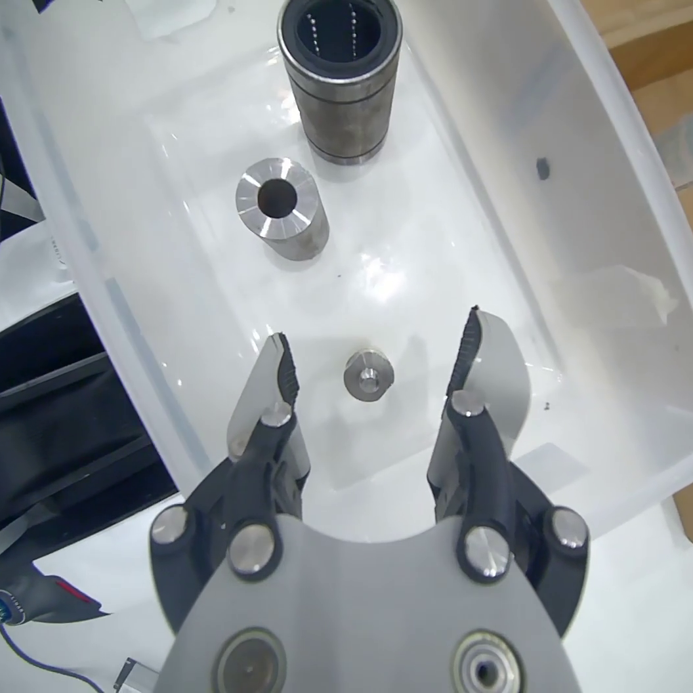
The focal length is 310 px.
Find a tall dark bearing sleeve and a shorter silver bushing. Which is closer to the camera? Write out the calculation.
Tall dark bearing sleeve: pixel (342, 80), depth ≈ 12.2 cm
Shorter silver bushing: pixel (279, 216), depth ≈ 14.5 cm
Comparison: 12.2 < 14.5
Closer: tall dark bearing sleeve
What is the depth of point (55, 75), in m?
0.137
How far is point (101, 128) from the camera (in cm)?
18.1
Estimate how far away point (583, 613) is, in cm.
21.6
